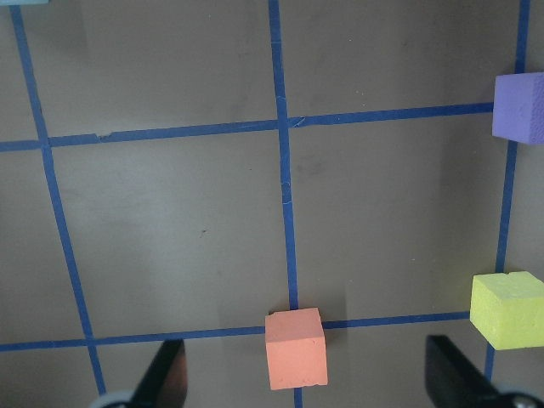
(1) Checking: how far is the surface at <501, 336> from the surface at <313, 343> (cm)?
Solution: 19.2
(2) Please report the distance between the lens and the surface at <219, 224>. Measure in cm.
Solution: 42.7
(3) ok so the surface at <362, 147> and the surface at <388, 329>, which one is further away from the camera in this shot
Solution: surface at <388, 329>
